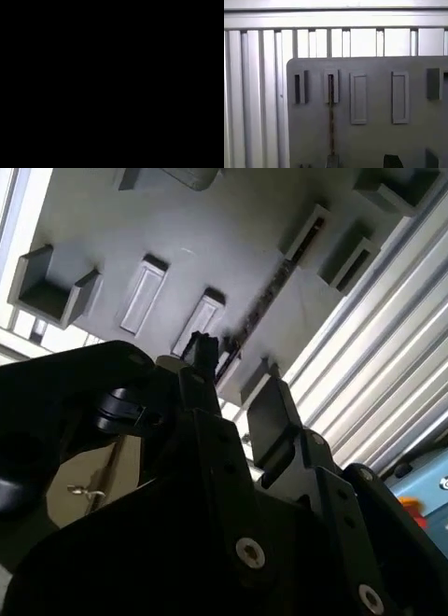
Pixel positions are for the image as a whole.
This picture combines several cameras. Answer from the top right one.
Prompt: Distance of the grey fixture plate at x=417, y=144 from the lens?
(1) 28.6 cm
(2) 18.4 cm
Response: 1

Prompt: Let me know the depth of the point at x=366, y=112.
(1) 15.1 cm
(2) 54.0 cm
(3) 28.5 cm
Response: 3

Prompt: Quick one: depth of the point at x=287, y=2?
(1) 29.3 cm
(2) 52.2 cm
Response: 1

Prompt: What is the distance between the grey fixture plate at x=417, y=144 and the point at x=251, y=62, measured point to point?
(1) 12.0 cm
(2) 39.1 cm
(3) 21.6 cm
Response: 3

